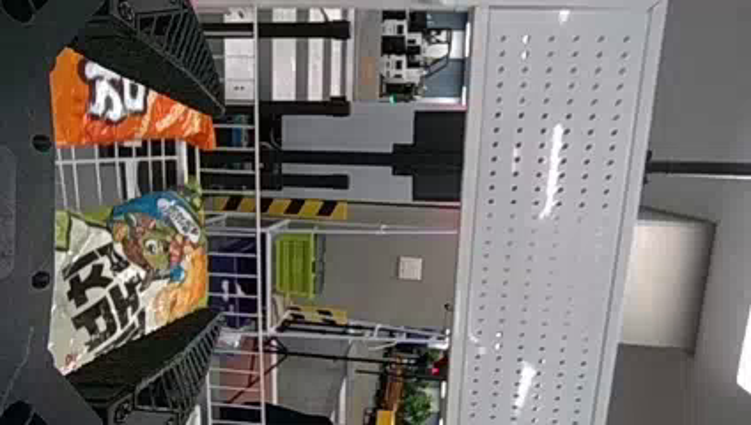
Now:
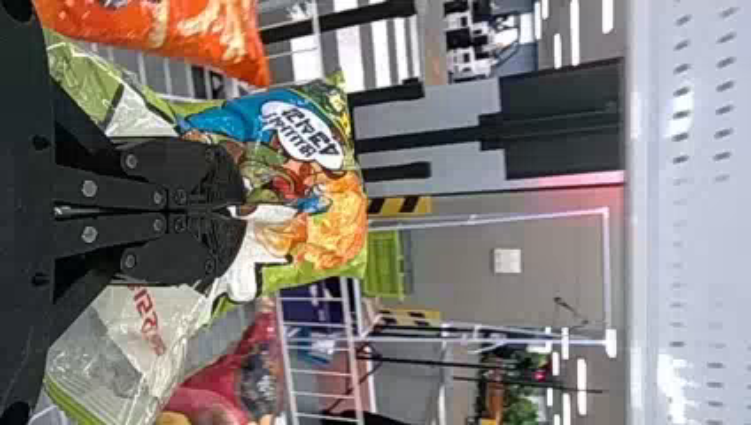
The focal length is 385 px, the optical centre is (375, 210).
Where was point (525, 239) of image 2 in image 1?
[426, 252]
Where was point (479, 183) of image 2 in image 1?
[389, 199]
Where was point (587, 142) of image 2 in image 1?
hidden
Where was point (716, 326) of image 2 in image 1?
[499, 347]
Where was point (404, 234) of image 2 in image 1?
[319, 238]
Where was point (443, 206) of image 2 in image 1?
[358, 213]
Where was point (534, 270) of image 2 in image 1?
[432, 278]
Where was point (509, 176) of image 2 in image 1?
[415, 197]
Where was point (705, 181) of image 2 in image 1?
[500, 258]
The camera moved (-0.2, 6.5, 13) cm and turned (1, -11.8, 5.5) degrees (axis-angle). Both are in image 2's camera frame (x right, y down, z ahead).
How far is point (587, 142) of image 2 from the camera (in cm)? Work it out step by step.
In image 1: hidden, so can't triangulate
Depth ≈ 114.9 cm
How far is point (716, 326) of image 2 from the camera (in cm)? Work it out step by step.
In image 1: (499, 347)
Lens distortion: small
Without the rotation = (499, 347) rotated by (-1, 11.8, -5.5) degrees = (610, 351)
Shift in x = 610 - 716 = -106 px
Pixels from centre = 610 - 375 = 235 px
Depth = (focal length * move right - pixels from centre * move ahead) / shift = (385 * (-0.2) - 235 * 13) / (-106) = (-77 - 3055) / (-106) = -3132 / (-106) = 29.5 cm
